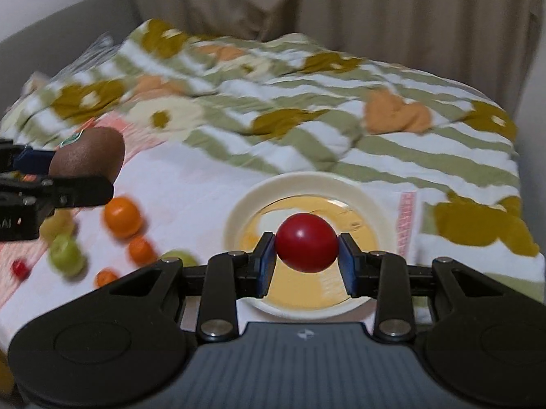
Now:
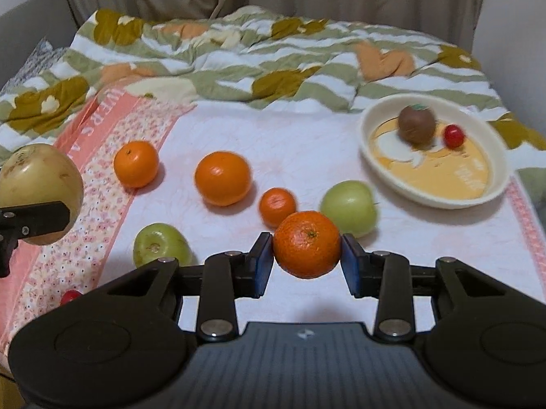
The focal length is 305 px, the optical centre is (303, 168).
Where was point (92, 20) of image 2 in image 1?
[142, 28]
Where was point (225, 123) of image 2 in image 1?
[162, 166]
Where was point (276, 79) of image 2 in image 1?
[277, 118]
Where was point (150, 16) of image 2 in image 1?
[203, 29]
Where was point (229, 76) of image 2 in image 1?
[242, 106]
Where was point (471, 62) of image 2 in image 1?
[505, 126]
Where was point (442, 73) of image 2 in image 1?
[460, 135]
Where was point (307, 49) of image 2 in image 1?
[328, 88]
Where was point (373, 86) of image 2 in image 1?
[374, 140]
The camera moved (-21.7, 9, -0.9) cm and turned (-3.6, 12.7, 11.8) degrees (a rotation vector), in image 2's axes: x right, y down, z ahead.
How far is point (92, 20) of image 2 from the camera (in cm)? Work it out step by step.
In image 1: (142, 28)
Lens distortion: too large to triangulate
Depth by eye ≈ 89.3 cm
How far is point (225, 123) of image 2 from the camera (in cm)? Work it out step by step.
In image 1: (162, 166)
Lens distortion: too large to triangulate
Depth by eye ≈ 41.0 cm
